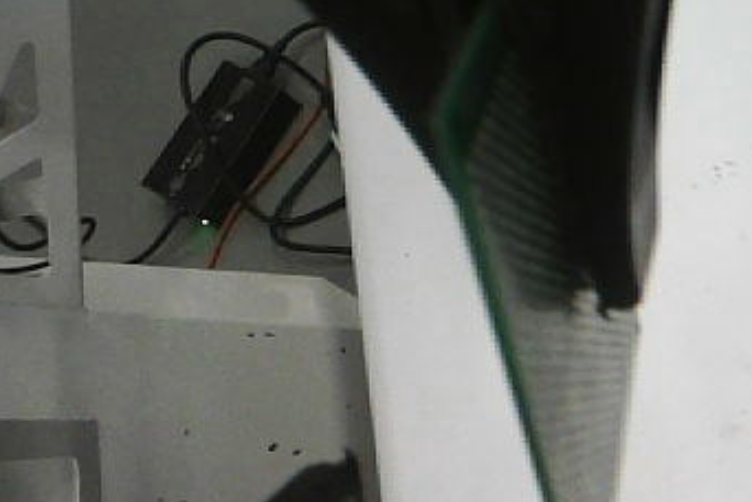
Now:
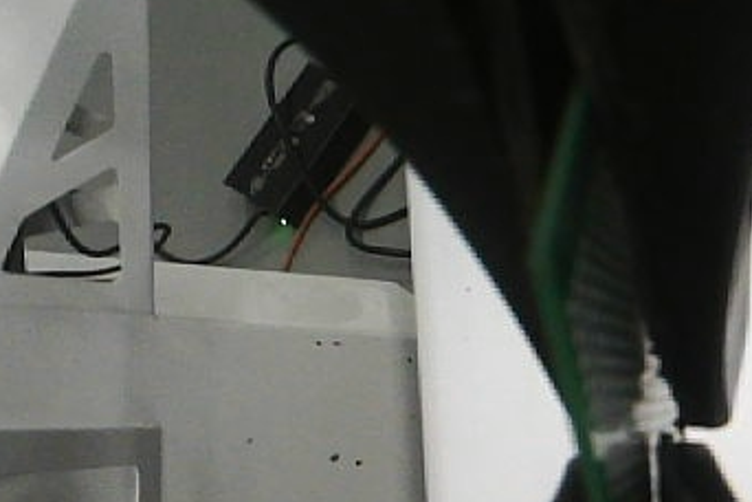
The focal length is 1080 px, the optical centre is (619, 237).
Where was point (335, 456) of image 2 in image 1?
[273, 446]
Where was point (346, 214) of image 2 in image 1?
[269, 212]
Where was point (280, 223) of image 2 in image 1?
[201, 224]
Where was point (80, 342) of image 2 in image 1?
[10, 337]
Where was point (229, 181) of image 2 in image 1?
[147, 182]
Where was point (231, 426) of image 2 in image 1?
[167, 417]
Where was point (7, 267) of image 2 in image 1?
out of view
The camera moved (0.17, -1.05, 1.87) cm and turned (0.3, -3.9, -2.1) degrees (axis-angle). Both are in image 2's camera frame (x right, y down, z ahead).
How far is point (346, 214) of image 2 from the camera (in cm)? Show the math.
In image 1: (269, 212)
Lens distortion: small
Corrected for the turn = (269, 212) rotated by (-0.3, 3.9, 2.1) degrees = (350, 207)
Disparity in y = 207 - 214 = -7 px, too small to triangulate
Estimated depth: about 121.2 cm
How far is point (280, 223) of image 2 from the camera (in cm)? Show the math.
In image 1: (201, 224)
Lens distortion: small
Corrected for the turn = (201, 224) rotated by (-0.3, 3.9, 2.1) degrees = (284, 216)
Disparity in y = 216 - 223 = -7 px, too small to triangulate
Estimated depth: about 122.3 cm
